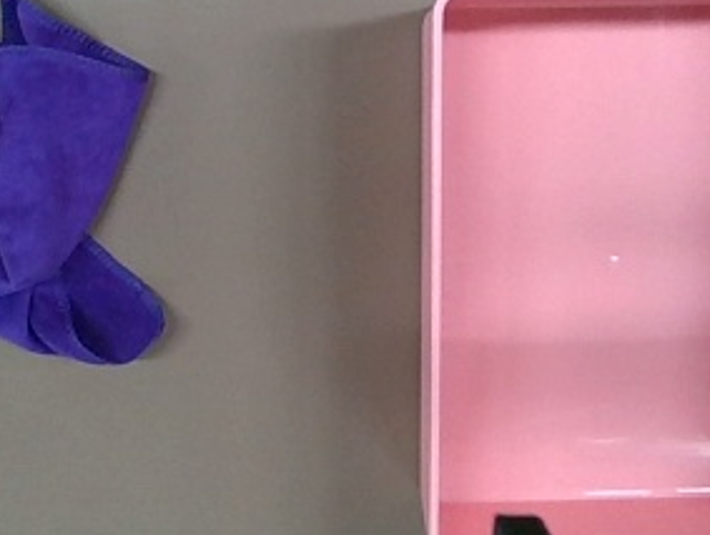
**Give the pixel coordinates of the cloth. It may not be in the frame, in which case answer 'N/A'.**
(23, 187)

**how far apart pixel (638, 232) and pixel (86, 69)
Report lengths in inches.**
roughly 13.0 inches

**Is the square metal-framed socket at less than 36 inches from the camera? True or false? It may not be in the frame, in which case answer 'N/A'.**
N/A

**I want to know how far pixel (563, 74) is from the camera. Report lengths in inches.**
It's roughly 21.9 inches from the lens.

